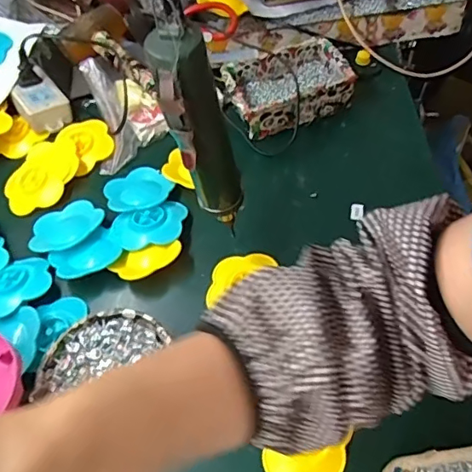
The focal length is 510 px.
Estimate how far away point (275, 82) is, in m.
0.620
